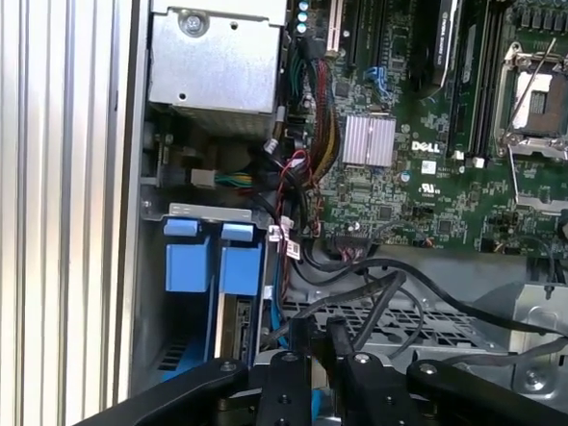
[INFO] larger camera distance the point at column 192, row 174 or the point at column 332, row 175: point at column 332, row 175
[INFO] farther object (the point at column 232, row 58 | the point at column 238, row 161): point at column 238, row 161
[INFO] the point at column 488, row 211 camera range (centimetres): 35.7
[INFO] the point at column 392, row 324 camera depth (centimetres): 31.3
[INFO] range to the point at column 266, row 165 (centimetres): 29.3
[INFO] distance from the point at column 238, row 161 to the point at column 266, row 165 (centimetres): 4.8
